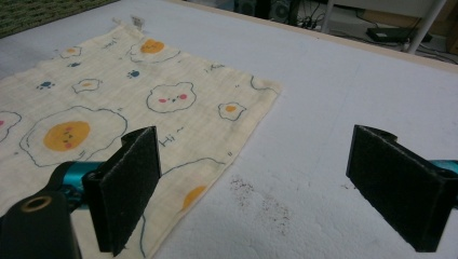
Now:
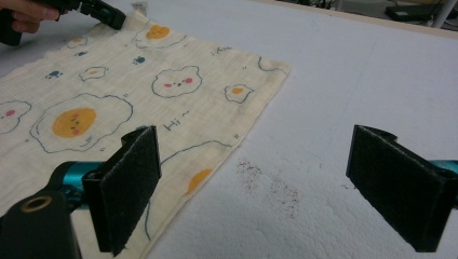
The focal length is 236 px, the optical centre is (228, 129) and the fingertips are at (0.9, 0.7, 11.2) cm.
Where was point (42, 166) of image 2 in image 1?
[33, 181]
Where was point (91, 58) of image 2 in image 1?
[84, 70]
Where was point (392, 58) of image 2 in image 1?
[375, 82]
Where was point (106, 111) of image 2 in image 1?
[100, 125]
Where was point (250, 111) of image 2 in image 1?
[242, 129]
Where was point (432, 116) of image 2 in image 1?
[410, 137]
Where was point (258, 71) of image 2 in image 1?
[251, 90]
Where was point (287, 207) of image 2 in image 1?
[279, 224]
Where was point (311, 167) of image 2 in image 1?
[301, 185]
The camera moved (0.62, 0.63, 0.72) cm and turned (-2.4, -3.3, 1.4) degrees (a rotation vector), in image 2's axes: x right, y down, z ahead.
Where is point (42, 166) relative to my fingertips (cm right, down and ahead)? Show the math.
Match in image 1: (33, 181)
Lens distortion: small
With the camera's turn undone = (33, 181) rotated by (2.4, 3.3, -1.4) degrees = (57, 173)
Parallax in x = 57 - 42 = 15 px
Pixels from centre = 57 - 228 = -171 px
Depth = (focal length · move right - pixels from centre · move ahead) / parallax = (236 · 0.62 - (-171) · 0.72) / 15 = (146.32 - (-123.12)) / 15 = 269.44 / 15 = 18.0 cm
Right of the camera ≈ -14.4 cm
Down from the camera ≈ 2.9 cm
From the fingertips = (right, down, depth) - fingertips = (-14.4, 2.9, 18.0) - (0.9, 0.7, 11.2) = (-15.3, 2.2, 6.8) cm
Is that point where the fingertips would close? no
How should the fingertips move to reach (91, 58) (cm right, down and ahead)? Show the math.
Match in image 1: (84, 70)
Lens distortion: small
With the camera's turn undone = (84, 70) rotated by (2.4, 3.3, -1.4) degrees = (99, 65)
Parallax in x = 99 - 91 = 8 px, too small to triangulate
Depth by eye ≈ 28.7 cm
Right of the camera ≈ -16.9 cm
Down from the camera ≈ -8.7 cm
From the fingertips = (right, down, depth) - fingertips = (-16.9, -8.7, 28.7) - (0.9, 0.7, 11.2) = (-17.8, -9.4, 17.5) cm
Is that point where the fingertips would close? no
